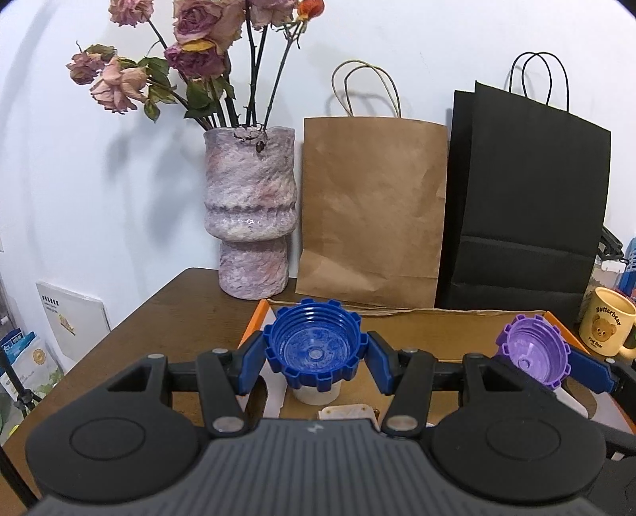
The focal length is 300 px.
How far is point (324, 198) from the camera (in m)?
0.416
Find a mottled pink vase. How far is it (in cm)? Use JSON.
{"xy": [250, 196], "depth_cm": 35.4}
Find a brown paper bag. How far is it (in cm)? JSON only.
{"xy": [374, 174], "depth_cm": 38.2}
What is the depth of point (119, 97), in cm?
23.8
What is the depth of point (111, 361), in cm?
27.1
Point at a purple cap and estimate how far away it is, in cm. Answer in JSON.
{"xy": [533, 344], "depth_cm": 14.6}
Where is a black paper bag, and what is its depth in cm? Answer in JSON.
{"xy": [528, 167], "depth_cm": 29.5}
